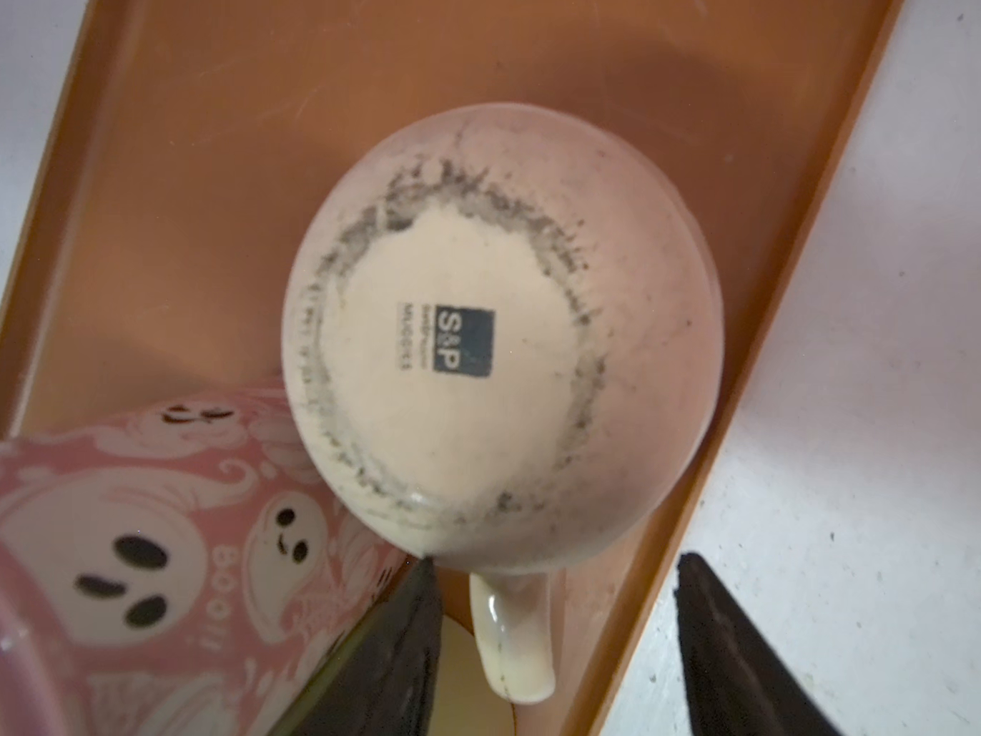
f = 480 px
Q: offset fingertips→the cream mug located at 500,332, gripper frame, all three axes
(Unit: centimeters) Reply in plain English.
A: You'd move 0.7 cm to the left, 4.8 cm up and 0.8 cm forward.
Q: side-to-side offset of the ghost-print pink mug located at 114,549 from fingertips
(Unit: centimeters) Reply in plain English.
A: 7.3 cm to the left to line up with the ghost-print pink mug located at 114,549.
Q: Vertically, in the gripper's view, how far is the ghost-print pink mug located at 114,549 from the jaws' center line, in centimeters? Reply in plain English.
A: I'd say 1.6 cm up.
